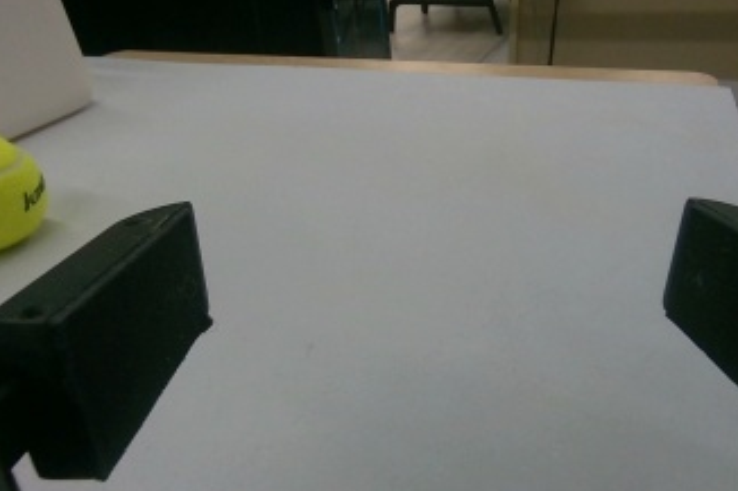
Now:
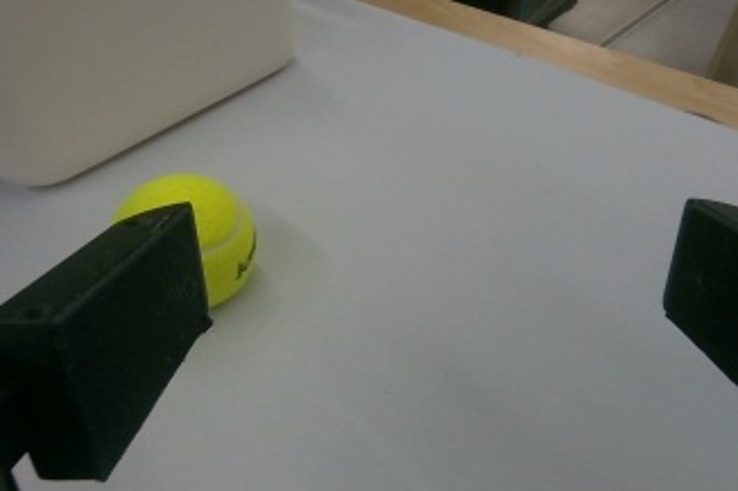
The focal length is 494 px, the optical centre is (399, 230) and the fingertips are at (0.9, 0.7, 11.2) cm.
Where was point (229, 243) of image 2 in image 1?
[11, 172]
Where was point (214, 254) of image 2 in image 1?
out of view
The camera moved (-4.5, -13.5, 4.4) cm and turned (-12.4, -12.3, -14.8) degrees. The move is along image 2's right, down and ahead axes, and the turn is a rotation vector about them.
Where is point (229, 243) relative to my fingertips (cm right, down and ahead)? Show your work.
Match in image 1: (11, 172)
Lens distortion: small
With the camera's turn undone = (11, 172) rotated by (12.4, 12.3, 14.8) degrees = (178, -6)
Shift in y = -6 − 243 = -249 px
Pixels from centre = -6 − 230 = -236 px
Depth = (focal length × move down − pixels from centre × move ahead) ÷ shift = (494 × (-13.5) − (-236) × 4.4) ÷ (-249) = (-6669 − (-1038.4)) ÷ (-249) = -5630.6 ÷ (-249) = 22.6 cm
Right of the camera = (x − centre x) × depth ÷ focal length = (229 − 399) × 22.6 ÷ 494 = -7.8 cm
Down from the camera = (y − centre y) × depth ÷ focal length = (243 − 230) × 22.6 ÷ 494 = 0.6 cm
Offset = (right, down, depth) − fingertips = (-7.8, 0.6, 22.6) − (0.9, 0.7, 11.2) = (-8.7, -0.1, 11.4) cm
Between the fingers? no
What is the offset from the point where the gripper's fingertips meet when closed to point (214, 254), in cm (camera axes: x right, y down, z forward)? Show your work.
Match in image 1: out of view, so can't triangulate
Depth ≈ 21.8 cm
Right of the camera = (x − centre x) × depth ÷ focal length = (214 − 399) × 21.8 ÷ 494 = -8.2 cm
Down from the camera = (y − centre y) × depth ÷ focal length = (254 − 230) × 21.8 ÷ 494 = 1.1 cm
Offset = (right, down, depth) − fingertips = (-8.2, 1.1, 21.8) − (0.9, 0.7, 11.2) = (-9.1, 0.4, 10.6) cm
Between the fingers? no
